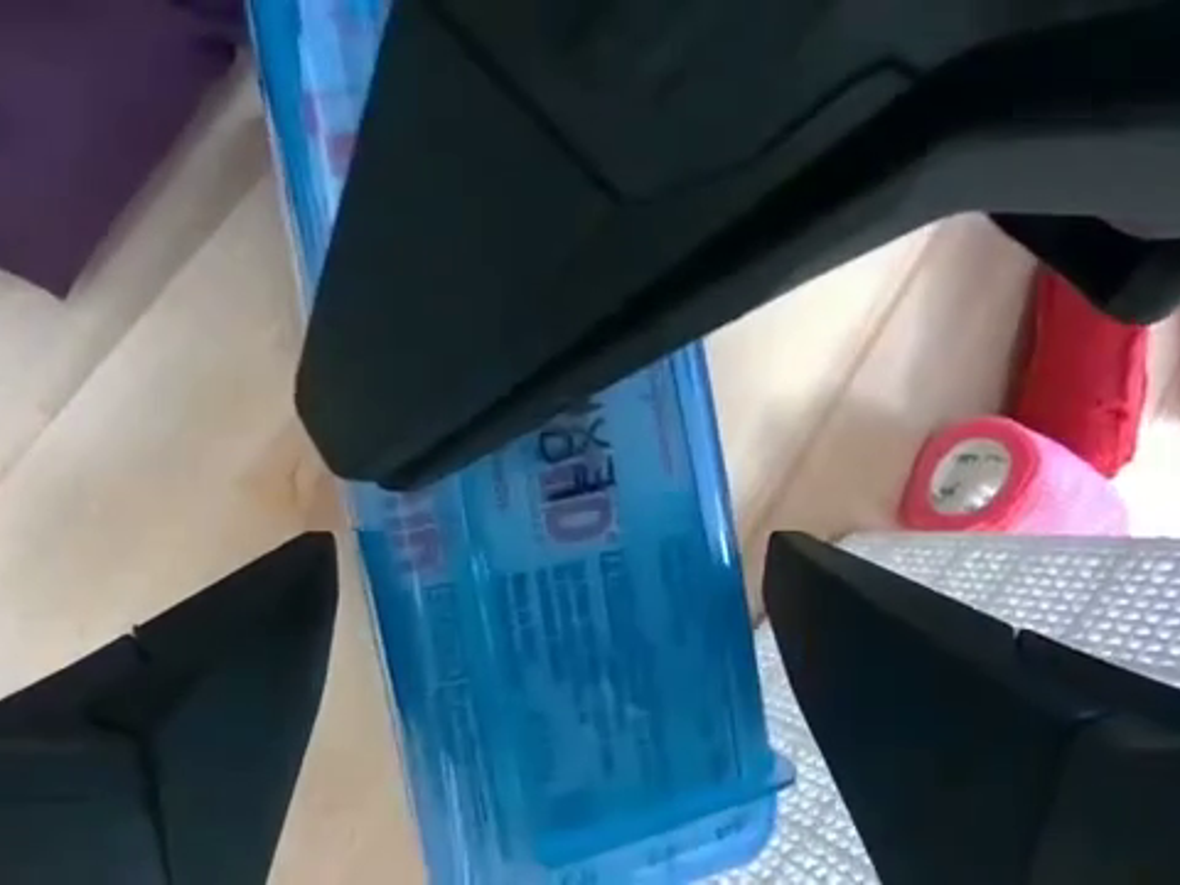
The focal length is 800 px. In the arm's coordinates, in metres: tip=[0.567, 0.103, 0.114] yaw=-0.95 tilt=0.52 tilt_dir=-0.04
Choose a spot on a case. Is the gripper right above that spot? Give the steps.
Case: at (561, 613)
Going straight down, the gripper lands at: (576, 580)
Offset right in the image: about -0.005 m
Offset up in the image: about -0.004 m
Image right, in the arm's axes = (cos(yaw), sin(yaw)) = (cos(-0.95), sin(-0.95)) = (0.582, -0.813)
Image up, in the arm's axes = (-sin(yaw), cos(yaw)) = (0.813, 0.582)
Move = offset right * image right + offset up * image up = -0.005 * (0.582, -0.813) + (-0.004) * (0.813, 0.582) = (-0.006, 0.002) m
Goal = tip + move = (0.567, 0.103) + (-0.006, 0.002) = (0.561, 0.105) m
Length of the move = sqrt((-0.006)^2 + 0.002^2) = 0.006 m
Lined up (within 0.02 m)? 0.006 < 0.02, so yes
